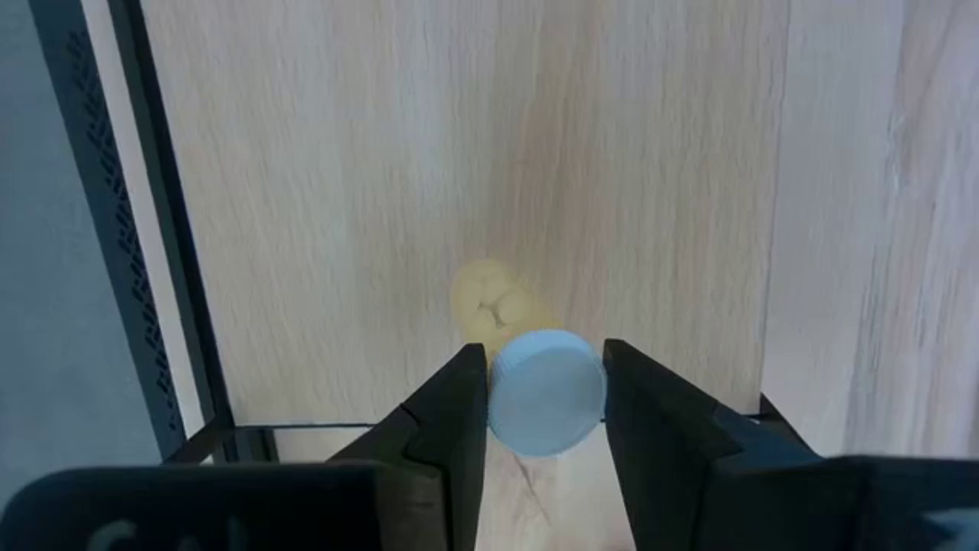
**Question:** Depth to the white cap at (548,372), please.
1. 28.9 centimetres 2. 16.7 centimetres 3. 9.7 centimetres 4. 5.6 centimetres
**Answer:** 3

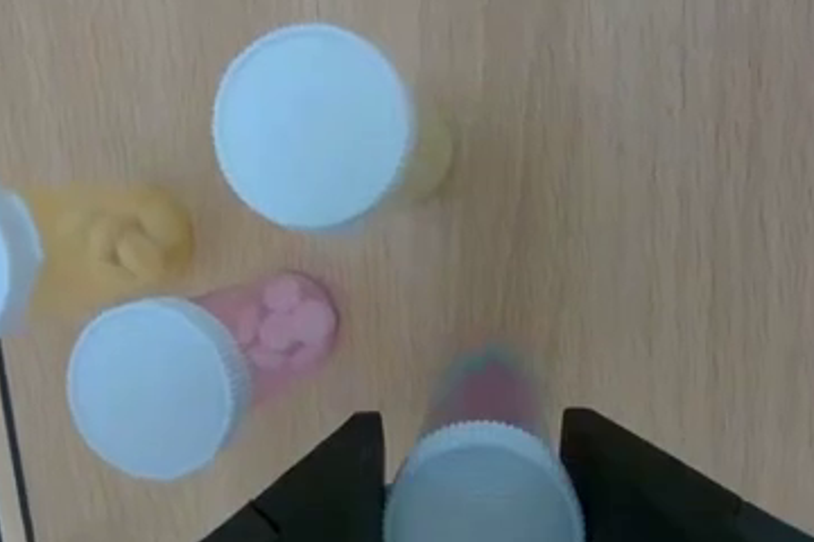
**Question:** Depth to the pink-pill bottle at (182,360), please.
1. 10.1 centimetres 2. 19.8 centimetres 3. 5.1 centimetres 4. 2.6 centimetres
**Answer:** 1

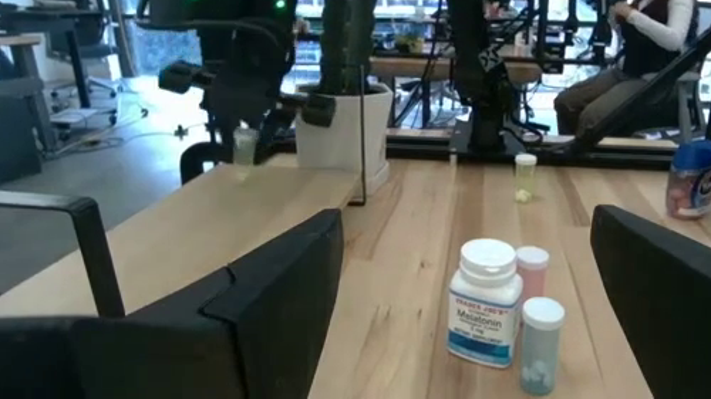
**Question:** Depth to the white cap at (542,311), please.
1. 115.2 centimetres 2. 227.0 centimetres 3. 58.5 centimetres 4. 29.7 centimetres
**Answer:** 4

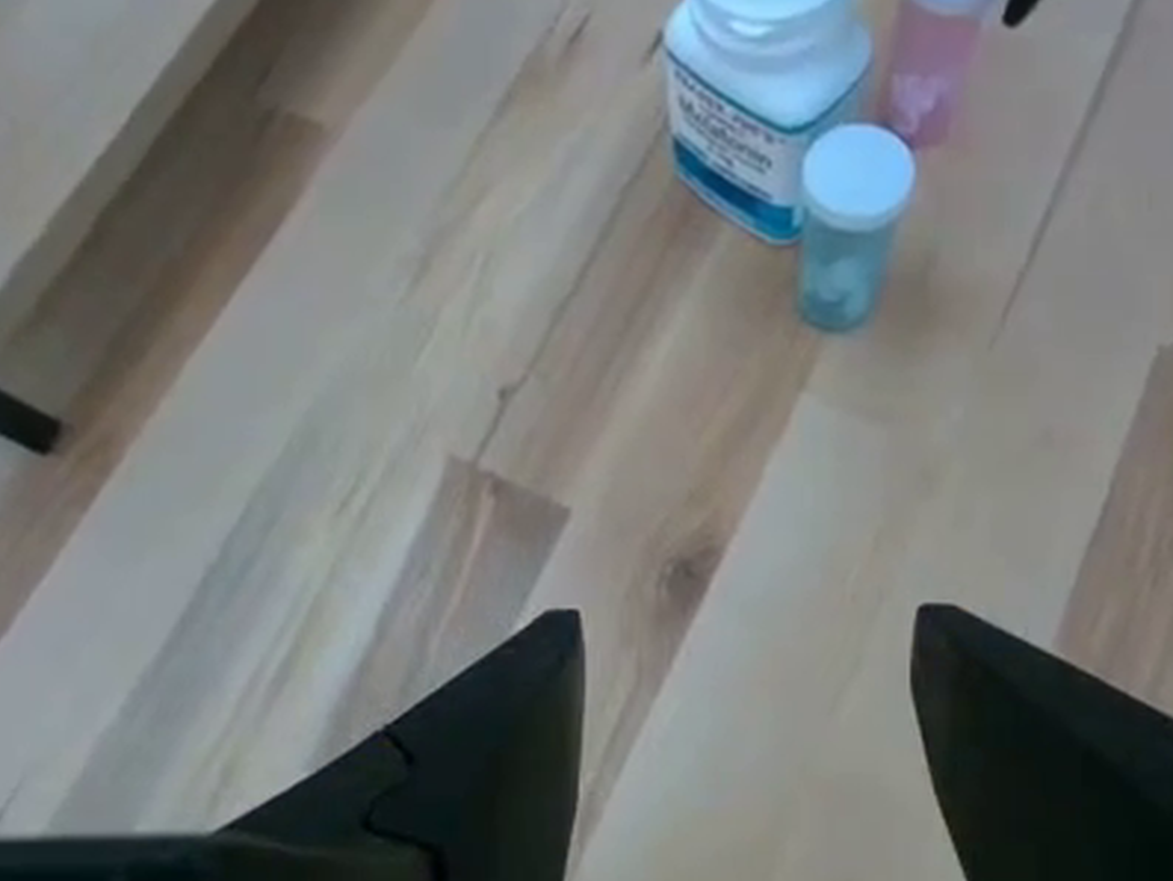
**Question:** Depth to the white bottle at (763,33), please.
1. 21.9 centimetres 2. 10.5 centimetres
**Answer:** 1

